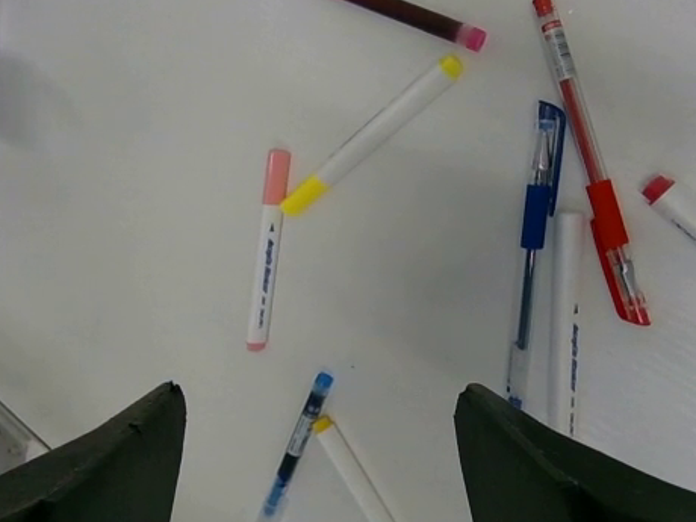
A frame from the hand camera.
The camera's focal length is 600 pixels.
(1) Can you measure the surface at 18,55 to the table at pixel 109,165?
Solution: 12.3 cm
(2) How distant is the surface at 590,93 from the surface at 8,389?
Solution: Roughly 52.2 cm.
(3) The table at pixel 109,165 is how far from the camera?
Solution: It's 41.6 cm away.
(4) How far back from the lens is the surface at 112,20?
Solution: Maybe 39.7 cm.
(5) What's the distance from my viewpoint to the surface at 239,241?
Solution: The camera is 36.9 cm from the surface at 239,241.
